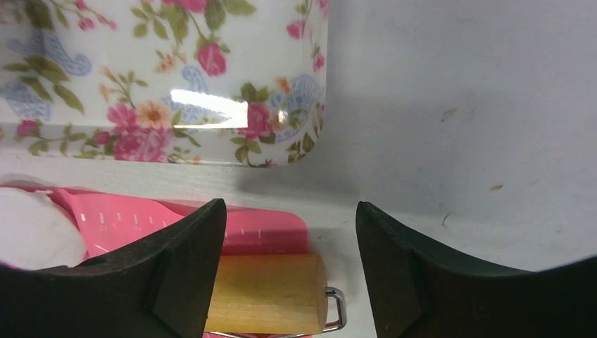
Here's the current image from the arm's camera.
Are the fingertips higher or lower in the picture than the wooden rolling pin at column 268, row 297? The fingertips are higher in the picture.
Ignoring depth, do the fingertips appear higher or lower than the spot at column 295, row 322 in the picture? The fingertips are higher in the picture.
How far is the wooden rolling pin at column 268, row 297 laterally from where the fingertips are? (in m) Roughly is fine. My estimate is 0.01 meters to the left.
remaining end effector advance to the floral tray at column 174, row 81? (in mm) Estimated 33 millimeters.
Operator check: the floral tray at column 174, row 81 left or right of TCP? For the floral tray at column 174, row 81, it's left.
